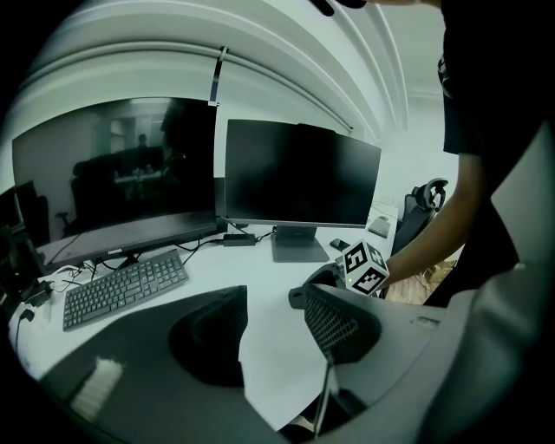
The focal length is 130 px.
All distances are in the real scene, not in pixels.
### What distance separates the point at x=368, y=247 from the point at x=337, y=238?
~16.2 inches

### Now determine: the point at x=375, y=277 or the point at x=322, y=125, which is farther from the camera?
The point at x=322, y=125

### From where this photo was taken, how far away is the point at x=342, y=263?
~10.2 inches

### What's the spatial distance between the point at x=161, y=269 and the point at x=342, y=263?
~18.3 inches

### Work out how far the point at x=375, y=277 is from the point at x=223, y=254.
~17.8 inches

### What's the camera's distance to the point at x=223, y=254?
~17.6 inches

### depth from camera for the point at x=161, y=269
~11.2 inches

